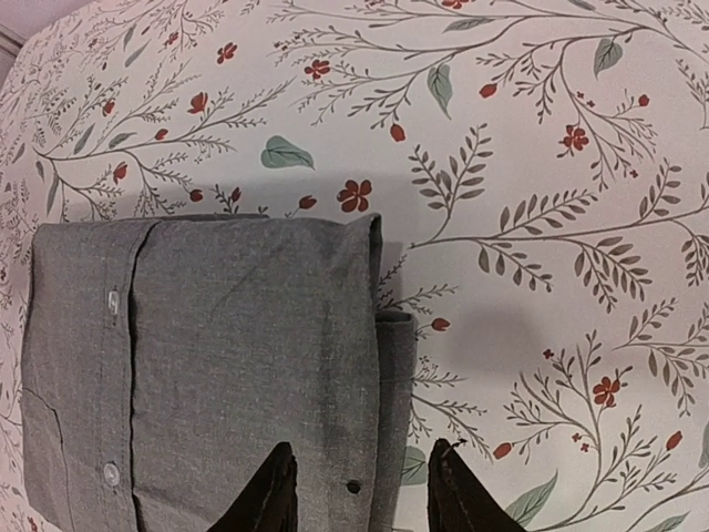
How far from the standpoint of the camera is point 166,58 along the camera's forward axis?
0.229 meters

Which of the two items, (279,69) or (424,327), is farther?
(279,69)

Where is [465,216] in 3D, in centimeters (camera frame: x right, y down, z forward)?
(4.7, -2.0, 15.7)

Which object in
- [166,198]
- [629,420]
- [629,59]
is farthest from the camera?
[166,198]

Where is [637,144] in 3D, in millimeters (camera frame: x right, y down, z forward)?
(133, -57, 139)

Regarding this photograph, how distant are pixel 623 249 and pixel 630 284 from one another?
0.050 ft

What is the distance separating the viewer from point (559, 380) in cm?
13.6

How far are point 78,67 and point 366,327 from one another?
0.389 meters

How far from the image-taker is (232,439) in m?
0.133

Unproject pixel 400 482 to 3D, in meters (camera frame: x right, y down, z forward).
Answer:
(0.019, 0.095, 0.146)

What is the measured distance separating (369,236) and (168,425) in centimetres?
11.7

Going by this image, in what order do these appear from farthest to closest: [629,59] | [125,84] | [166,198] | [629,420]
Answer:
[125,84] > [166,198] > [629,59] > [629,420]

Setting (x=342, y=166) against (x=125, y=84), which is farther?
(x=125, y=84)

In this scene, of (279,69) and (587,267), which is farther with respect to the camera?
(279,69)

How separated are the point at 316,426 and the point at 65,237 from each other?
18.1 centimetres

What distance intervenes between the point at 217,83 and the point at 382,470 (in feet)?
0.759

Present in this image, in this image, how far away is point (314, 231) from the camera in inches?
5.33

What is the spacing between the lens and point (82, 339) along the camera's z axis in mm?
162

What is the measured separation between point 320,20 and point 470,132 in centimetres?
11.9

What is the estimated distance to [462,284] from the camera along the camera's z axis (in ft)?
0.502

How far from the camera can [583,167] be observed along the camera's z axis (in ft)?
0.478

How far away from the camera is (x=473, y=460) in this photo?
140mm

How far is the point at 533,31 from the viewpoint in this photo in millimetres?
161
